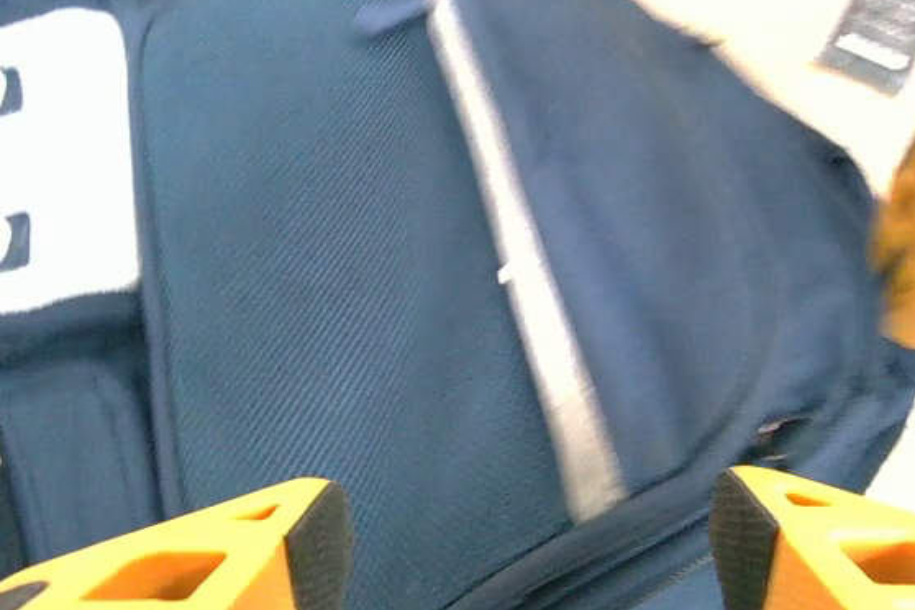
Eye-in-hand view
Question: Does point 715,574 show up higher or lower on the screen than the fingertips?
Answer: Lower.

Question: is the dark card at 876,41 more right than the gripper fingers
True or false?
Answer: True.

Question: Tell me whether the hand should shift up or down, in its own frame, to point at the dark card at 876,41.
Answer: up

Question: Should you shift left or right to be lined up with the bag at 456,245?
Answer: left

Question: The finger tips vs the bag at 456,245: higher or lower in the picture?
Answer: Lower.

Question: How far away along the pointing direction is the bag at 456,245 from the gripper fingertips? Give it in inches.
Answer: 3.9

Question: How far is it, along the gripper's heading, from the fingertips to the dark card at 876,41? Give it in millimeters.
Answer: 311

